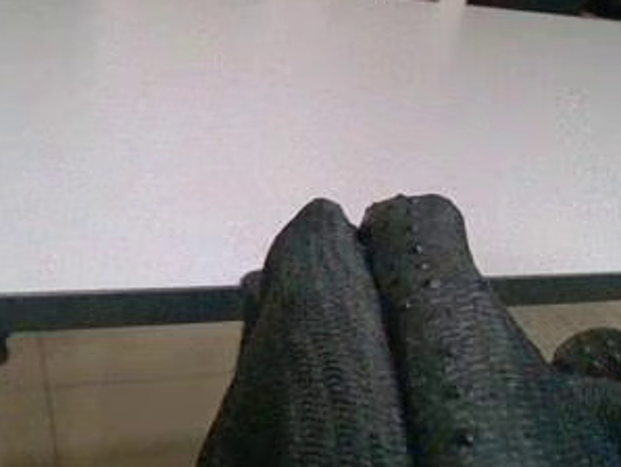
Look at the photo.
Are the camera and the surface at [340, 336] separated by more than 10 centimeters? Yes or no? no
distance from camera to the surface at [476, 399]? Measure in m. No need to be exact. Looks like 0.06 meters.
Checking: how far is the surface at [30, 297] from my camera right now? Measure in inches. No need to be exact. I'd say 12 inches.
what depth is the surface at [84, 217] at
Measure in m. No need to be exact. Estimated at 0.36 meters.
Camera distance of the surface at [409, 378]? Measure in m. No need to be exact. Approximately 0.06 meters.
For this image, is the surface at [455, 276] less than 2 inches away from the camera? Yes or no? no
